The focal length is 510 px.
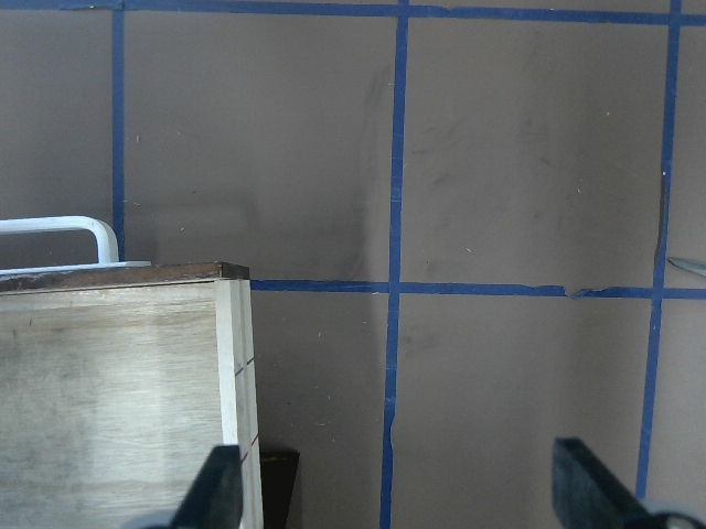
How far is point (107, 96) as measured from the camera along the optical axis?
17.32 inches

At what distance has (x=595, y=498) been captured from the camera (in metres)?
0.119

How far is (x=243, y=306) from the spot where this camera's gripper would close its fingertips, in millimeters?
194

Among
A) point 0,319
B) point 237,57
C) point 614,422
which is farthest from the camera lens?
point 614,422

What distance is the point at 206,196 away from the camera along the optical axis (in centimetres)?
44.9

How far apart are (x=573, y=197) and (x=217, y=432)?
0.351 m

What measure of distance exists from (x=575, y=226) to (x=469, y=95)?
0.490 feet

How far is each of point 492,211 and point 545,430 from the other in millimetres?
209

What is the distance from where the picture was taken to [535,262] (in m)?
0.458

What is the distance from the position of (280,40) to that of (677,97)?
34.9 cm

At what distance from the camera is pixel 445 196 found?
1.483 feet

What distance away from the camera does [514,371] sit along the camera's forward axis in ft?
1.532

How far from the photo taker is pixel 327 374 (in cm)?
46.5

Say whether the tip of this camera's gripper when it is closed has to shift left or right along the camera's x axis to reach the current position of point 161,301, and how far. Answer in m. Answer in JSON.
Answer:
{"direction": "left", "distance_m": 0.142}

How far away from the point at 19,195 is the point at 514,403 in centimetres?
48.0

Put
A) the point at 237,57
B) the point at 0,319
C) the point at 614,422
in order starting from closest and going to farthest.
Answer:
the point at 0,319
the point at 237,57
the point at 614,422

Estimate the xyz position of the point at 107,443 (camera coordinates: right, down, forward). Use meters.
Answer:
(-0.165, 0.119, 0.342)

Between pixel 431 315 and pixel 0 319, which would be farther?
pixel 431 315

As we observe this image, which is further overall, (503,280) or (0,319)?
(503,280)

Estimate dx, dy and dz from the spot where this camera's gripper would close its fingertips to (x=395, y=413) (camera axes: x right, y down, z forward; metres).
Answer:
(0.025, 0.078, 0.309)

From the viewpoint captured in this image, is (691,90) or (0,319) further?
(691,90)

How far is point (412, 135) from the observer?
44.7 centimetres

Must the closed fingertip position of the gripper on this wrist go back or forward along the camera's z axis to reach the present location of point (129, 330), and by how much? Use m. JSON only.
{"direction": "forward", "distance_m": 0.184}

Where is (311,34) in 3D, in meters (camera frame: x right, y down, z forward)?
(-0.037, -0.198, 0.438)

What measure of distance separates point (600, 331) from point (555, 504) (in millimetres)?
360

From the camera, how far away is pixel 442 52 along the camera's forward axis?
44.0 centimetres

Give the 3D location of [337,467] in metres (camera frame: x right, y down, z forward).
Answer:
(-0.016, 0.186, 0.473)
